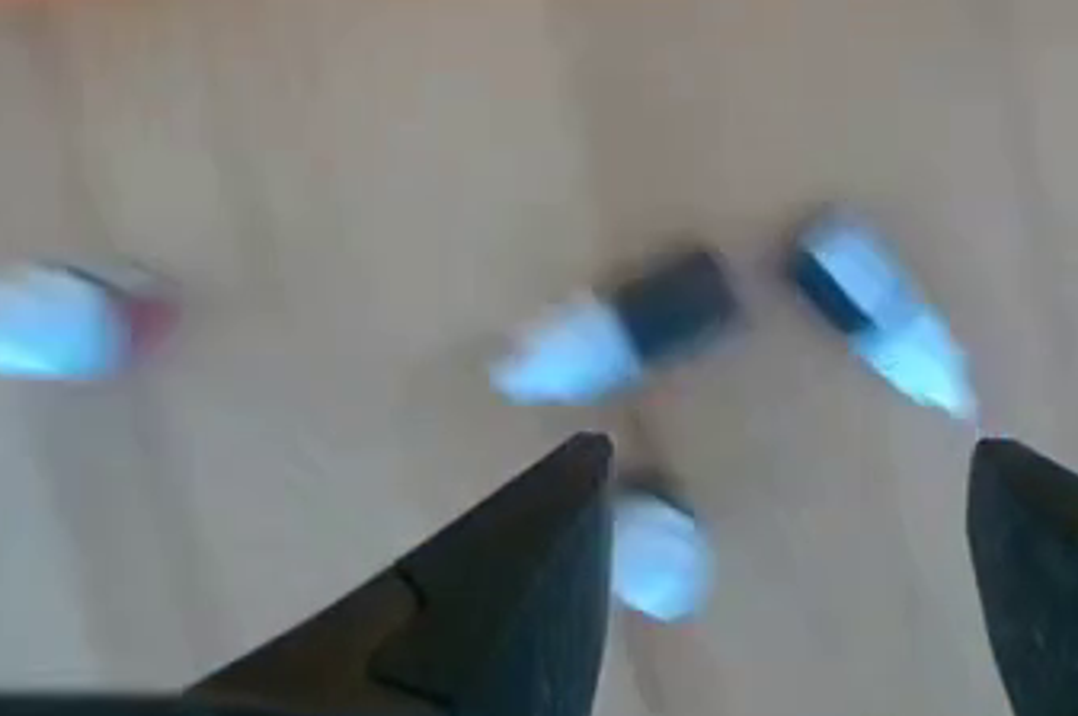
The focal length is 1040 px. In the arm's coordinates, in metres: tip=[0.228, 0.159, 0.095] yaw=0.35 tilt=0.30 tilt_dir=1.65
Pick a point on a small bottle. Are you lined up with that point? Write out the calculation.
Small bottle: pixel (634, 327)
Spot straight below the gripper: (703, 370)
Gap right in the image ≈ -0.014 m
Gap up in the image ≈ 0.011 m
Image right, in the arm's axes = (cos(yaw), sin(yaw)) = (cos(0.35), sin(0.35)) = (0.939, 0.343)
Image up, in the arm's axes = (-sin(yaw), cos(yaw)) = (-0.343, 0.939)
Move = gap right × image right + gap up × image up = -0.014 × (0.939, 0.343) + 0.011 × (-0.343, 0.939) = (-0.017, 0.006) m
New position = tip + move = (0.228, 0.159) + (-0.017, 0.006) = (0.211, 0.165) m
Length of the move = √((-0.017)² + 0.006²) = 0.018 m
Lined up (within 0.02 m)? 0.018 < 0.02, so yes
